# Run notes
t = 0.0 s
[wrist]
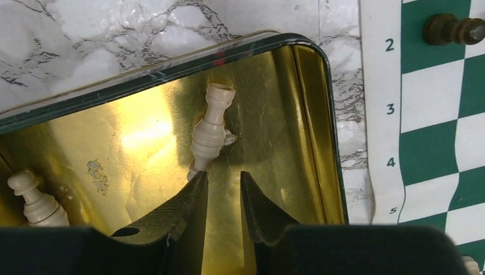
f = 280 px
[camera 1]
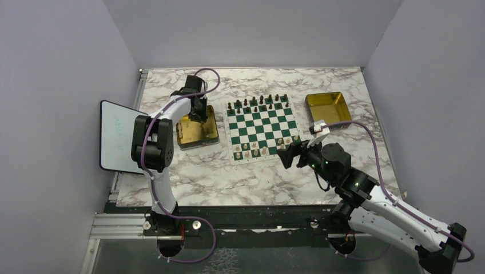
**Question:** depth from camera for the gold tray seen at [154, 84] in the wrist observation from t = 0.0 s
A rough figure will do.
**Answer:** Its depth is about 10 centimeters.

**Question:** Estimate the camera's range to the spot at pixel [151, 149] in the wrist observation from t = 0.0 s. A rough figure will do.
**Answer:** About 16 centimeters from the camera.

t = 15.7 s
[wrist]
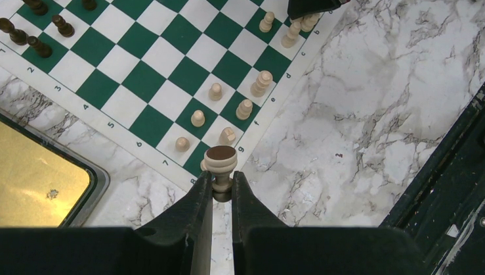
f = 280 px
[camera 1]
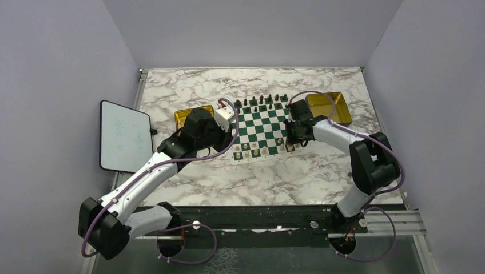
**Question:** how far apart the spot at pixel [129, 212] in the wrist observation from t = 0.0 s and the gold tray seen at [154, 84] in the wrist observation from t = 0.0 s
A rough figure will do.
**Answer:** Around 11 centimeters.

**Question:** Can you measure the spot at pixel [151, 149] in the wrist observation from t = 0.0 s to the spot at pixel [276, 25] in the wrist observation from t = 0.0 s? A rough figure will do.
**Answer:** Somewhere around 10 centimeters.

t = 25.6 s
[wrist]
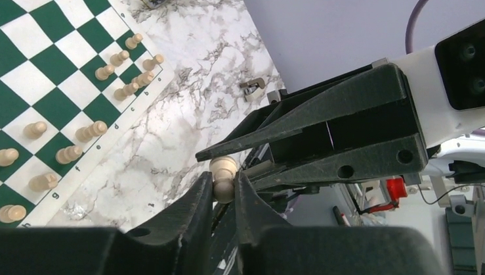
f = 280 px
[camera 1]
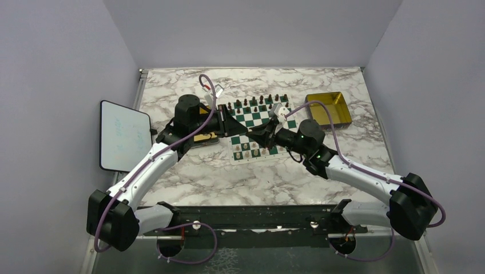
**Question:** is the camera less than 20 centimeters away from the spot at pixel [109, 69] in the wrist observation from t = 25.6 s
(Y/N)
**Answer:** N

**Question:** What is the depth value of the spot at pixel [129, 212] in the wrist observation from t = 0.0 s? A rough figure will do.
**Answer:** The depth is 18 centimeters.

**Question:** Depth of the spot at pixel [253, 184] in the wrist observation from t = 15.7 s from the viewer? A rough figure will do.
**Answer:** 33 centimeters, roughly.

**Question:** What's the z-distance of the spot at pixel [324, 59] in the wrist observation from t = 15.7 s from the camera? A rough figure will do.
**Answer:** 37 centimeters from the camera.

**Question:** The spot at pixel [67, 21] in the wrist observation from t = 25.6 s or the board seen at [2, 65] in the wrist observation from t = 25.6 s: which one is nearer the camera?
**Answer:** It looks like the board seen at [2, 65] in the wrist observation from t = 25.6 s is nearer.

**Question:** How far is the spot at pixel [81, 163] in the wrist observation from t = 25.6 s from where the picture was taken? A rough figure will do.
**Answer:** It's 33 centimeters away.

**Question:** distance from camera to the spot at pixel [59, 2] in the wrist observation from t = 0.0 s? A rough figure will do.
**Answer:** The depth is 13 centimeters.

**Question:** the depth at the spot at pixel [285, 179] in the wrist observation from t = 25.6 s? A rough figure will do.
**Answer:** About 16 centimeters from the camera.

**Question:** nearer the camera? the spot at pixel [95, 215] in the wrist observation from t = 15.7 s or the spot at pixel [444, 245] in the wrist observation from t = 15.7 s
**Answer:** The spot at pixel [95, 215] in the wrist observation from t = 15.7 s, I think.

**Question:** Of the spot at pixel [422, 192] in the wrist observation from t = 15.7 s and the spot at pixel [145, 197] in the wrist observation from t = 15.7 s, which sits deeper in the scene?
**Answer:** The spot at pixel [422, 192] in the wrist observation from t = 15.7 s is the more distant one.

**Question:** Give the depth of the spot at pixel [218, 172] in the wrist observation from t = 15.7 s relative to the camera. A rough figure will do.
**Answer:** Its depth is about 13 centimeters.

